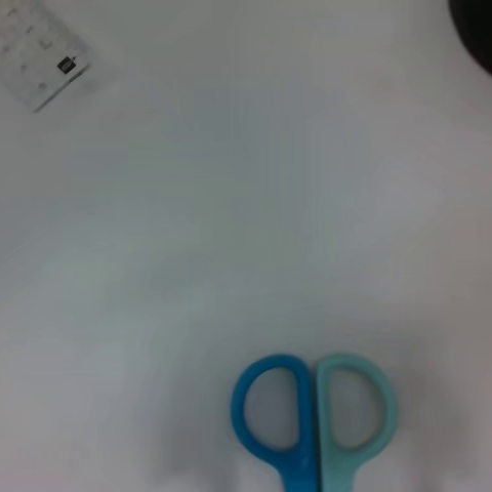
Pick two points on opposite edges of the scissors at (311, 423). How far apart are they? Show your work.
Actual size ≈ 5.2 cm
Opposite edges: (232, 423), (397, 423)
Size in the image = 397 - 232 = 165 px
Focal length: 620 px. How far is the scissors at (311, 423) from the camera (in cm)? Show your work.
Depth = focal length × actual size / size in the image = 620 × 5.2 / 165 = 19.5 cm
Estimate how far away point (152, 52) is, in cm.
22.7
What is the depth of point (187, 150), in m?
0.220
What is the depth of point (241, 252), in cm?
21.3
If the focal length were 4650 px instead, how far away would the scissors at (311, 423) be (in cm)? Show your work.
Depth = focal length × actual size / size in the image = 4650 × 5.2 / 165 = 146.5 cm
